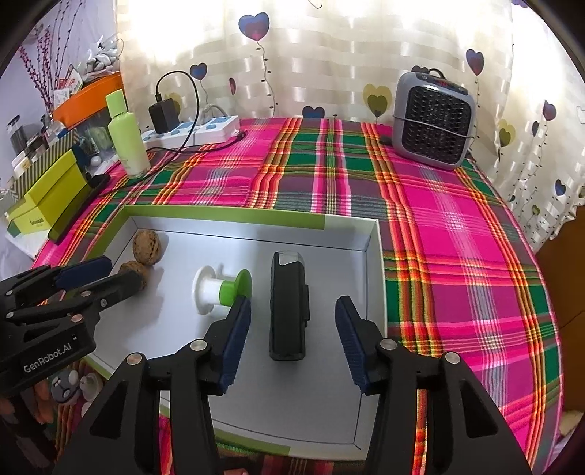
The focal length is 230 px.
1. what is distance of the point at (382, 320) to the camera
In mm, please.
Roughly 104 millimetres from the viewpoint.
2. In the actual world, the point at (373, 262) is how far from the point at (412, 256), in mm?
It's about 53 millimetres.
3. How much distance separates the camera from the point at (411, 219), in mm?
196 millimetres from the camera.
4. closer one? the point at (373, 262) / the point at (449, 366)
The point at (449, 366), I think.
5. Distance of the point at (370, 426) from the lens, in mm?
Close to 91 millimetres.
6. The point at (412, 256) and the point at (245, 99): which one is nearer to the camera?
The nearer one is the point at (412, 256).
